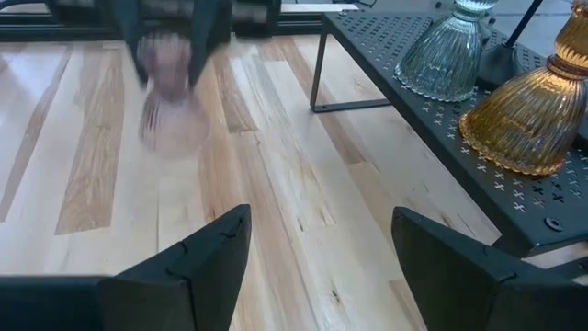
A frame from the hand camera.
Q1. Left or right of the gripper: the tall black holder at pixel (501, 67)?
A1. right

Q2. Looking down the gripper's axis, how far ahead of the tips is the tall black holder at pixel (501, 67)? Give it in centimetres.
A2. 18.9

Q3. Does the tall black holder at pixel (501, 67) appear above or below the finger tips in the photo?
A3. above

